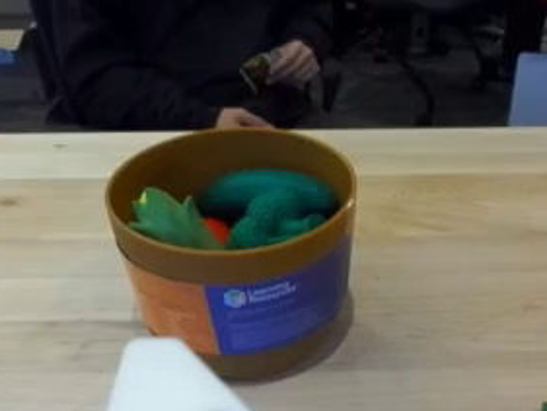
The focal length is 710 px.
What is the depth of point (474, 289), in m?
0.471
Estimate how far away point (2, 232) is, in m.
0.537
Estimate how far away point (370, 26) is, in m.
2.924
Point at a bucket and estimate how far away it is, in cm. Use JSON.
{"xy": [250, 302], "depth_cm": 36.0}
